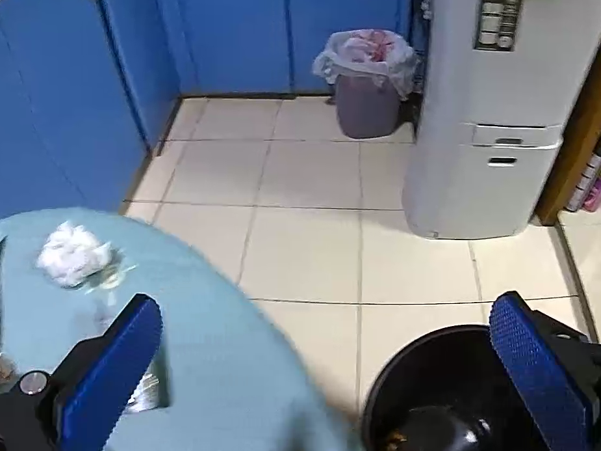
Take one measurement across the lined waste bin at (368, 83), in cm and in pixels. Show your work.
Actual size ≈ 36.5 cm
Edges: (365, 30), (365, 138)
Size in pixels = 138 - 30 = 108 px
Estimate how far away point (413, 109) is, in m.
1.335
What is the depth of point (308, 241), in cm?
105.4
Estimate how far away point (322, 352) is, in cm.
83.5
